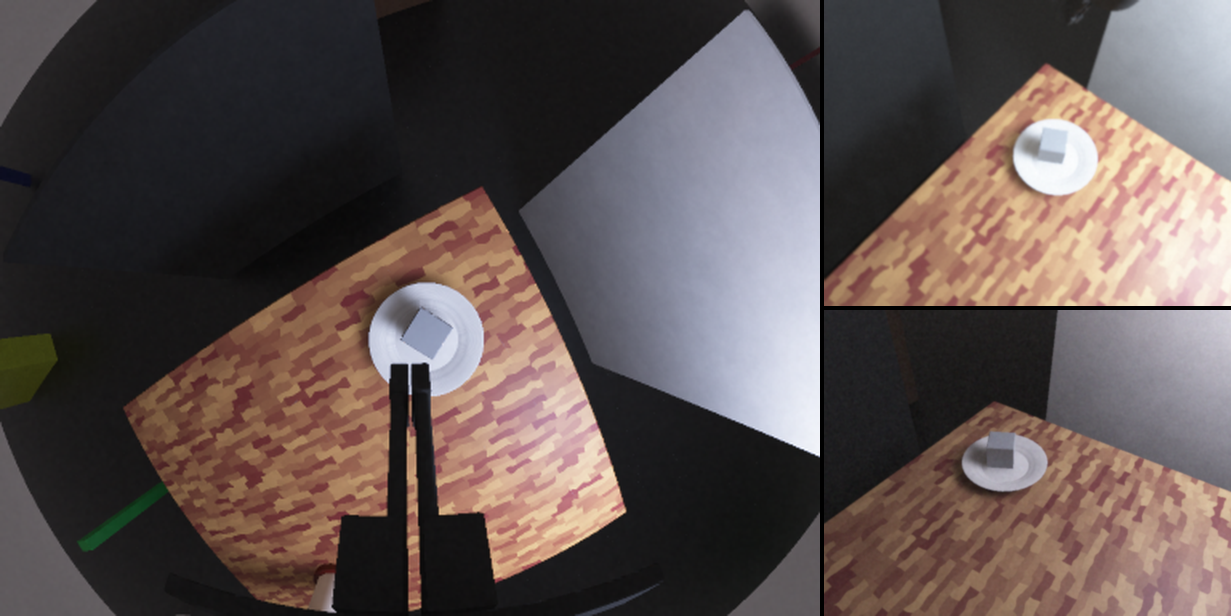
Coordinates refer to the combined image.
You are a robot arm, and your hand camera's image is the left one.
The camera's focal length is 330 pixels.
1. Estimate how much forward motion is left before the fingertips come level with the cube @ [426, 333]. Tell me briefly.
About 246 mm along the axis.
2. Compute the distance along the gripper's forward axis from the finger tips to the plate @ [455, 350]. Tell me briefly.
Approximately 276 mm.
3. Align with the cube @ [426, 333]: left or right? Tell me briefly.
Right, that's it.
